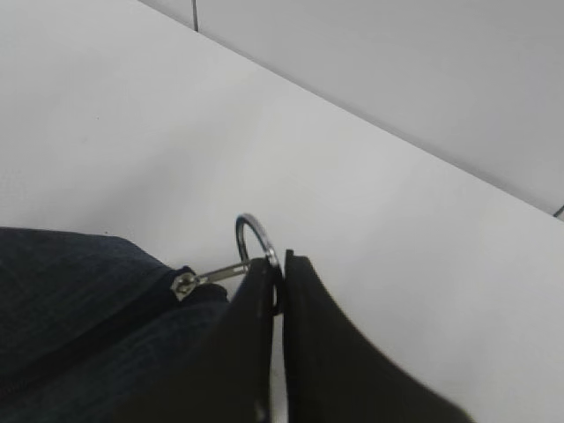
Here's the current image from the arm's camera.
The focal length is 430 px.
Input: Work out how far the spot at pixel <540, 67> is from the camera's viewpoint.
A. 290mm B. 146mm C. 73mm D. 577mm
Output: A
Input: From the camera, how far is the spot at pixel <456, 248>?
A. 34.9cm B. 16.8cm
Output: A
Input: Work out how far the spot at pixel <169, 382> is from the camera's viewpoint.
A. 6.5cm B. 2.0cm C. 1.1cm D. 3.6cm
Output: A
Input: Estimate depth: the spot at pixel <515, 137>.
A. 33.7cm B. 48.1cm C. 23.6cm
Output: A
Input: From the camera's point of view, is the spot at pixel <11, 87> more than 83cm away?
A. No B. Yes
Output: A
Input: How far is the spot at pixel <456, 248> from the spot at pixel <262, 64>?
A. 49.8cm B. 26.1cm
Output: B
